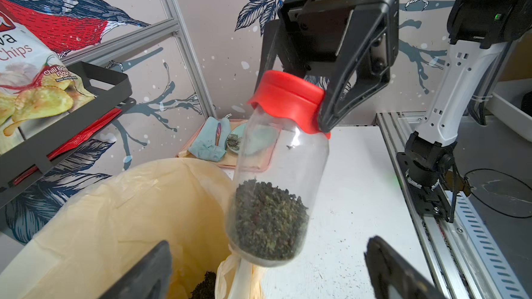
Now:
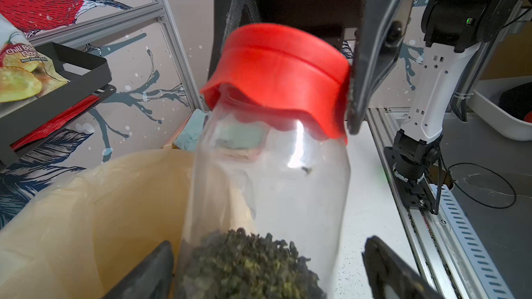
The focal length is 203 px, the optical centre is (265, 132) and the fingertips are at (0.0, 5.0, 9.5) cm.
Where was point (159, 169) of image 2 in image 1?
[175, 176]
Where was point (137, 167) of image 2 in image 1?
[155, 174]
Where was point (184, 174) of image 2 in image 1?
[197, 180]
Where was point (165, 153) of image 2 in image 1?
[180, 161]
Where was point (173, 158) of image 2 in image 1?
[187, 165]
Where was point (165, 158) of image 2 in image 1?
[179, 166]
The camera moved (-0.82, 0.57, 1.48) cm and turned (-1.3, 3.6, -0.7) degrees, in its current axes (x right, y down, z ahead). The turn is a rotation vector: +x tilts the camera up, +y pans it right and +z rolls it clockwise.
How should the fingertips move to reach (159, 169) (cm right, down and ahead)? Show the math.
Same point in image 1: (175, 176)
Lens distortion: small
Without the rotation = (175, 176) rotated by (1.3, -3.6, 0.7) degrees = (159, 171)
Parallax in y = 171 - 169 = 2 px, too small to triangulate
Depth ≈ 29.4 cm
Right of the camera ≈ -15.4 cm
Down from the camera ≈ 5.0 cm
Offset = (right, down, depth) - fingertips = (-15.4, 5.0, 29.4) - (0.0, 5.0, 9.5) = (-15.4, 0.0, 19.9) cm
Is that point where the fingertips would close? no
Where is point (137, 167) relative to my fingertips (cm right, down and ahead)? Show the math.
Same point in image 1: (155, 174)
Lens distortion: small
Without the rotation = (155, 174) rotated by (1.3, -3.6, 0.7) degrees = (138, 169)
Parallax in y = 169 - 167 = 2 px, too small to triangulate
Depth ≈ 28.8 cm
Right of the camera ≈ -18.2 cm
Down from the camera ≈ 4.6 cm
Offset = (right, down, depth) - fingertips = (-18.2, 4.6, 28.8) - (0.0, 5.0, 9.5) = (-18.2, -0.4, 19.3) cm
Is that point where the fingertips would close? no
